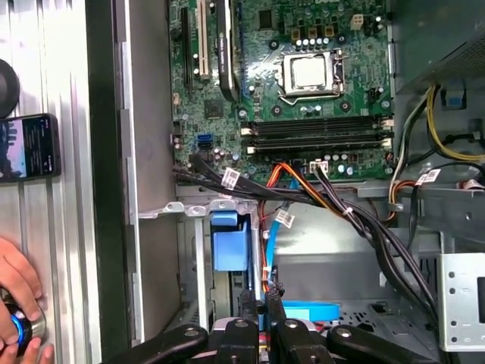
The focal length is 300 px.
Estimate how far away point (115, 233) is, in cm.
19.0
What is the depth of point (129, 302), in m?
0.19
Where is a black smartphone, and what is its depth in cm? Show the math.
Position in the image: (29, 138)
Endpoints: (27, 116), (30, 179)
Size in the image = sqrt((30 - 27)^2 + (179 - 116)^2) = 63 px
Real size ≈ 7.8 cm
Distance = focal length * real size / size in the image = 300 * 7.8 / 63 = 37.1 cm
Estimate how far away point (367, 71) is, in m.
0.33
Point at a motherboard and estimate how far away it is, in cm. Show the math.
Position in the image: (280, 80)
Endpoints: (173, 92), (390, 87)
Size in the image = sqrt((390 - 173)^2 + (92 - 87)^2) = 217 px
Real size ≈ 24.3 cm
Distance = focal length * real size / size in the image = 300 * 24.3 / 217 = 33.6 cm
